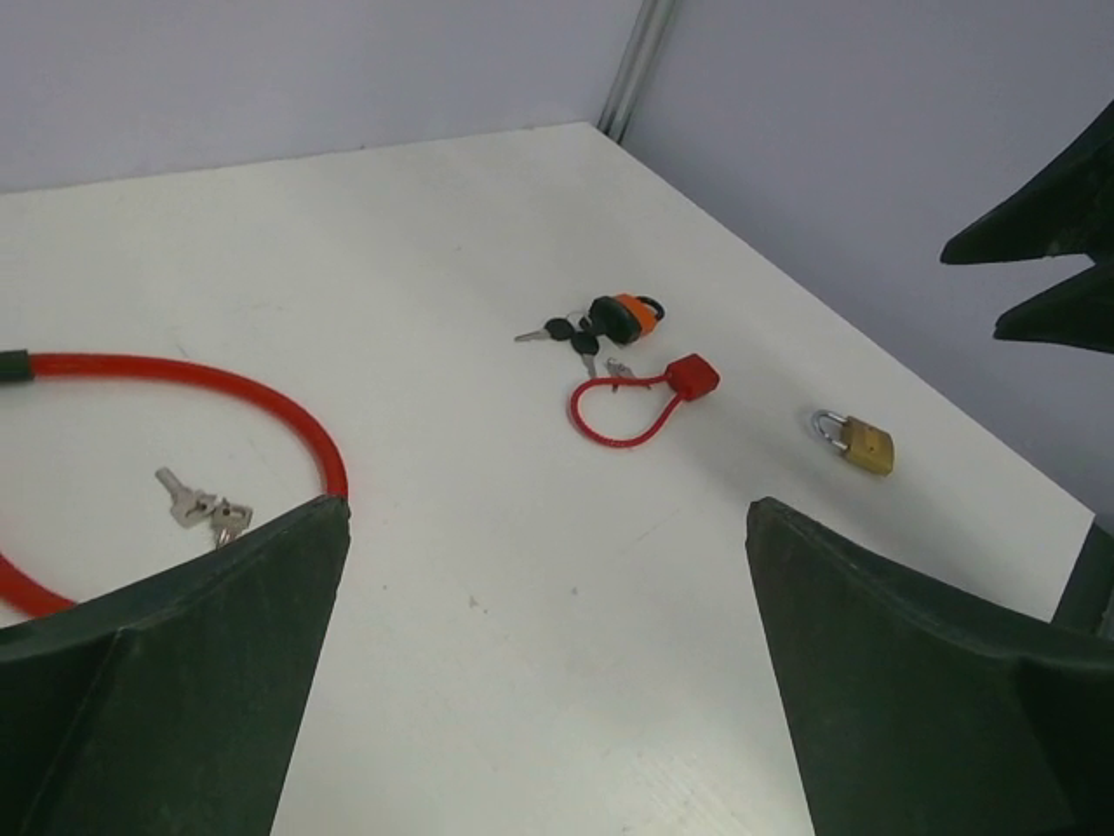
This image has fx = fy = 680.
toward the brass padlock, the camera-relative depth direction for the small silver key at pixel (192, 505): farther
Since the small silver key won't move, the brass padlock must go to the left in the image to meet it.
